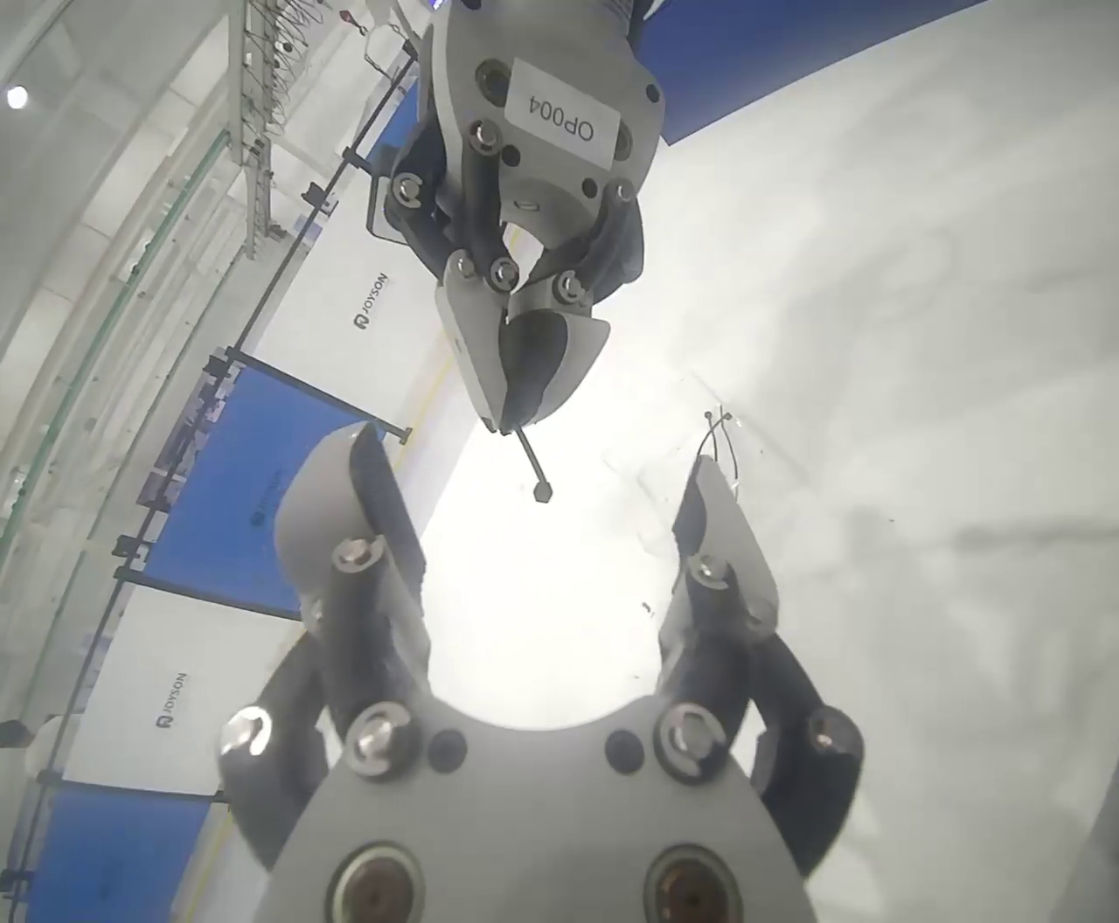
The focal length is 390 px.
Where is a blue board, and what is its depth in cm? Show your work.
Pixel: (215, 539)
Endpoints: (218, 597), (290, 384)
Span in pixels = sqrt((290 - 218)^2 + (597 - 384)^2) = 225 px
True span: about 132.4 cm
Distance from the camera = focal length * true span / span in pixels = 390 * 132.4 / 225 = 229.5 cm
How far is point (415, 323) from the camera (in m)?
2.678
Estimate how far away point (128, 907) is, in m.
2.488
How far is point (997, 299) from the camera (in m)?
0.198
